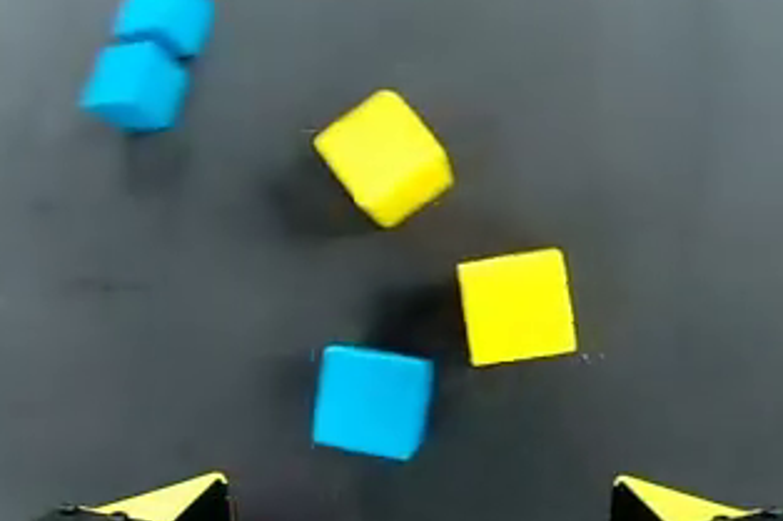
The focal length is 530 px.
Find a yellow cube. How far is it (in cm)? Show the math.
Position in the image: (380, 150)
Opposite edges: (347, 187), (428, 128)
Apparent size = sqrt((428 - 347)^2 + (187 - 128)^2) = 100 px
Real size: about 3.1 cm
Distance = focal length * real size / apparent size = 530 * 3.1 / 100 = 16.4 cm
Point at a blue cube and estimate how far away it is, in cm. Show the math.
Position in the image: (375, 395)
Opposite edges: (316, 393), (425, 411)
Apparent size = sqrt((425 - 316)^2 + (411 - 393)^2) = 110 px
Real size: about 3.3 cm
Distance = focal length * real size / apparent size = 530 * 3.3 / 110 = 15.9 cm
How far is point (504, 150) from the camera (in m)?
0.18
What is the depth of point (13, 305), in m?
0.21
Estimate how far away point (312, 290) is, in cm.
18.9
